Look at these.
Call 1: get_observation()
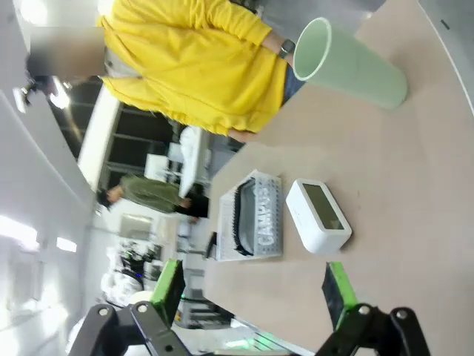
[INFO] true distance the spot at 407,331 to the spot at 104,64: 0.961 metres
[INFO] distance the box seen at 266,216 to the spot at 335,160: 0.218 metres
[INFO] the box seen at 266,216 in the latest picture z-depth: 0.614 metres
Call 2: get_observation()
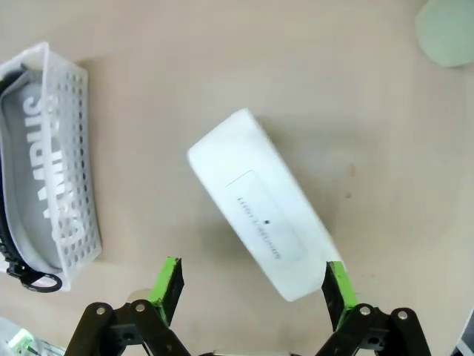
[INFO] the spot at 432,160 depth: 0.205 metres
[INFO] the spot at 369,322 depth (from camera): 0.086 metres
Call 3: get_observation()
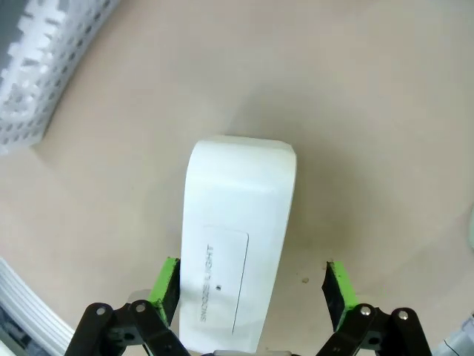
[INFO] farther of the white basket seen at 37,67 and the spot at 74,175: the spot at 74,175
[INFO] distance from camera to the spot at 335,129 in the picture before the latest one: 0.213 metres
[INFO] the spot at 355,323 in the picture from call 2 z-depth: 0.086 metres
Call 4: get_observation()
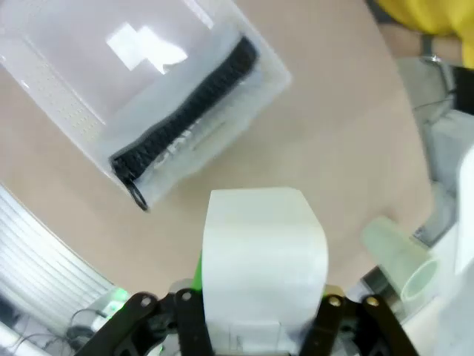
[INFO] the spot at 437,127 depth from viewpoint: 1.308 metres
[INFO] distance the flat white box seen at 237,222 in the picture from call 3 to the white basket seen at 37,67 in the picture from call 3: 0.165 metres
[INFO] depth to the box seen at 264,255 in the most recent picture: 0.088 metres
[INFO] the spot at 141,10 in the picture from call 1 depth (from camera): 0.640 metres
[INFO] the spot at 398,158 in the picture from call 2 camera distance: 0.210 metres
